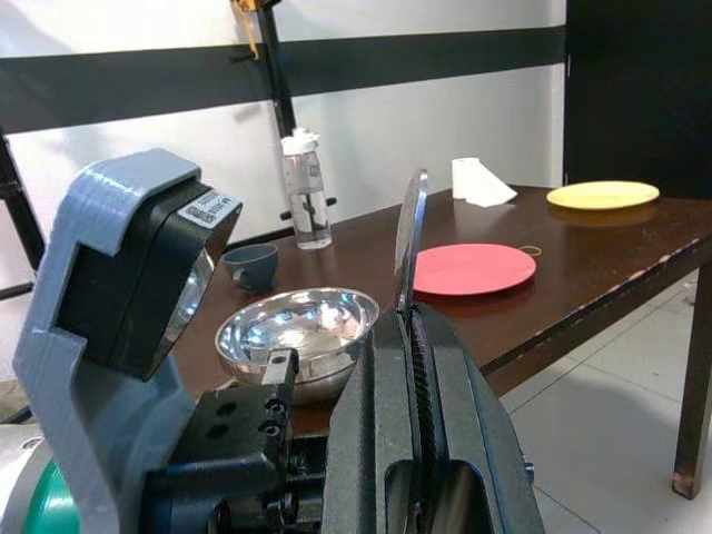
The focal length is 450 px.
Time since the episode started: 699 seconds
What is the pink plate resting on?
The pink plate is resting on the dark brown table.
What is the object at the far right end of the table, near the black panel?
It is a yellow plate.
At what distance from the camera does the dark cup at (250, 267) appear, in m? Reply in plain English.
The estimated depth of the dark cup at (250, 267) from the camera is 0.690 meters.
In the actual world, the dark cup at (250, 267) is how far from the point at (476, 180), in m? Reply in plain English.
The real-world distance between the dark cup at (250, 267) and the point at (476, 180) is approximately 0.588 meters.
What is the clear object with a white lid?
It is a transparent water bottle.
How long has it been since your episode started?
It has been 699 seconds since the episode started.
